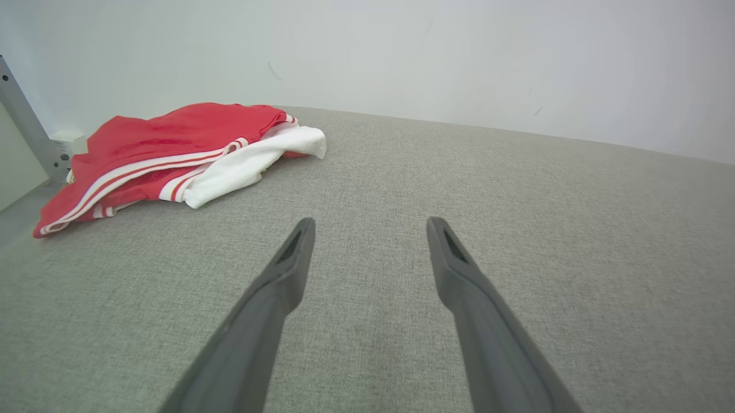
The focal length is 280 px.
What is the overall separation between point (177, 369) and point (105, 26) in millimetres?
752

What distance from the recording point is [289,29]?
534 mm

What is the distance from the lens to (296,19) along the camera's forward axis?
524mm

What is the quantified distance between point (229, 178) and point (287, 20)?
43.4 cm

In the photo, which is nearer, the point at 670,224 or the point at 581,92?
the point at 670,224

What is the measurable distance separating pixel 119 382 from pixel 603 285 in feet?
0.976

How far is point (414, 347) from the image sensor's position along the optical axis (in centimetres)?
15.6

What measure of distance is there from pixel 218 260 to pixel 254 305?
14.3cm

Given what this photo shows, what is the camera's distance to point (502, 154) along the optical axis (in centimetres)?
32.6

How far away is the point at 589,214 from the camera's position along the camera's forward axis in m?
0.241

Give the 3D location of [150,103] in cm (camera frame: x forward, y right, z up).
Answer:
(63.5, -49.2, 22.0)

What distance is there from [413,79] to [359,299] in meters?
0.500

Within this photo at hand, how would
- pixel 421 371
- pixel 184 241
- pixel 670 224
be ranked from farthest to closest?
pixel 670 224
pixel 184 241
pixel 421 371

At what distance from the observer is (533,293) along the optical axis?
18.1 cm

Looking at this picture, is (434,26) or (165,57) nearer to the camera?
(434,26)

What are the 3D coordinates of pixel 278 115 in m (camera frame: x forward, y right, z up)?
(0.280, -0.085, 0.084)

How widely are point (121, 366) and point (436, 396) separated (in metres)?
0.166

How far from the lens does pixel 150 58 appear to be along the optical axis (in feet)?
1.910

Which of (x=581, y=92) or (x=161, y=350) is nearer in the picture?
(x=161, y=350)

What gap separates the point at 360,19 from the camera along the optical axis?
20.25 inches

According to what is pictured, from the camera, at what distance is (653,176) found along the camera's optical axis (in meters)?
0.316

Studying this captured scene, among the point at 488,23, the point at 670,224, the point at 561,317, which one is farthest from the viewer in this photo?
the point at 488,23

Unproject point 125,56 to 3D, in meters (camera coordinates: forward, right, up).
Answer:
(0.585, -0.514, 0.308)
